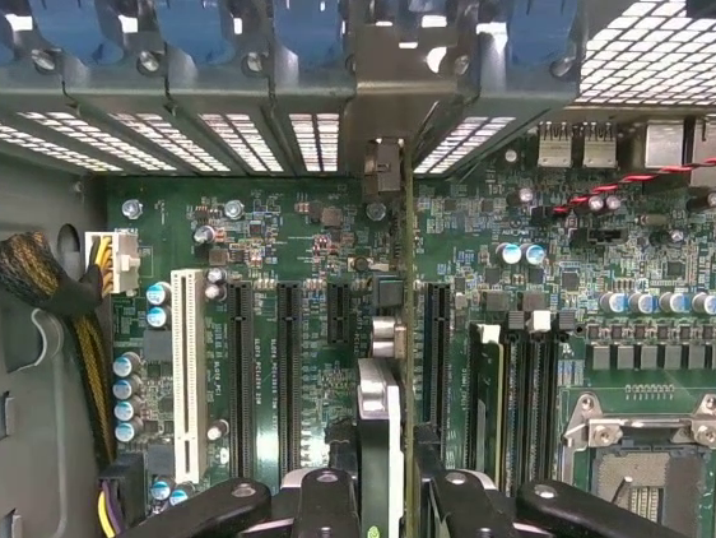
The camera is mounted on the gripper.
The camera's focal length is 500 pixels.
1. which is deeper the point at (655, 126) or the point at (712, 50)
point at (655, 126)
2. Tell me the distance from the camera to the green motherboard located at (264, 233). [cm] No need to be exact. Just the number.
21
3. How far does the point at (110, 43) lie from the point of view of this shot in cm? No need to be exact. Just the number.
9
